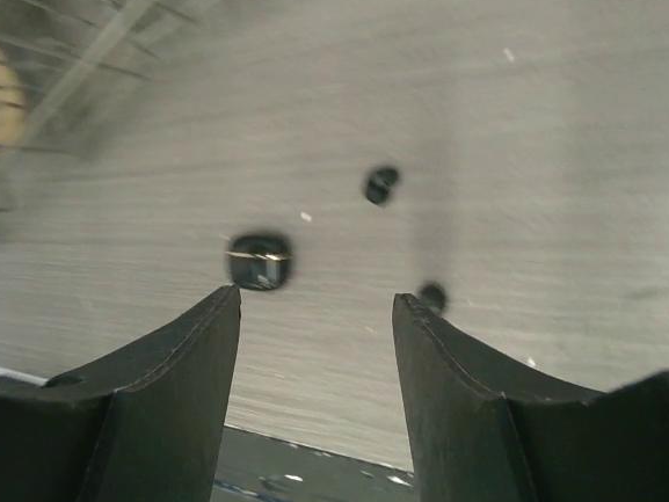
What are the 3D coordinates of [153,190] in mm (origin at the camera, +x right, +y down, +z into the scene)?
(-164, -55, 407)

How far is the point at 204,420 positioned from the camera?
0.108m

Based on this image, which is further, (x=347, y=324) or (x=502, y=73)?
(x=347, y=324)

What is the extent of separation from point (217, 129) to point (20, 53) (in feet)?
0.759

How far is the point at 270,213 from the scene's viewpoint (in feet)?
1.178

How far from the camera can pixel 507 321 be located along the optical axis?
29.7 centimetres

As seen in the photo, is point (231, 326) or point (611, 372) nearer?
point (231, 326)

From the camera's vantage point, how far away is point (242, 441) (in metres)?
0.400

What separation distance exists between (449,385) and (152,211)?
0.380 m

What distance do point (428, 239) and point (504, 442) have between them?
25.6 cm

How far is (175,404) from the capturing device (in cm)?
8.6

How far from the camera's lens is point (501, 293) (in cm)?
29.6

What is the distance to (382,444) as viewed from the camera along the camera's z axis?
0.345 metres

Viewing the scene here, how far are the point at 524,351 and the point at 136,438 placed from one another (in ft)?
0.905

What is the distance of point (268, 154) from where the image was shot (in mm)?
353

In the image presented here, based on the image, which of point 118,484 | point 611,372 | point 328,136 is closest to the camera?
point 118,484

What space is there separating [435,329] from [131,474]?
70mm

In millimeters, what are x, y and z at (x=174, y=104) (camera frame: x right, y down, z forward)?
(-137, -125, 384)

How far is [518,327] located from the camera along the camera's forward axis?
0.294 meters

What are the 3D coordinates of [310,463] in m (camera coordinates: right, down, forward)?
(-0.020, 0.176, 0.374)

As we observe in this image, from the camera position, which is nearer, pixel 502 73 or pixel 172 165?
pixel 502 73

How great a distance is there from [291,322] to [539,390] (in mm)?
302

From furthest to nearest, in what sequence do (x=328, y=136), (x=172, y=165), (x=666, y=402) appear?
(x=172, y=165), (x=328, y=136), (x=666, y=402)
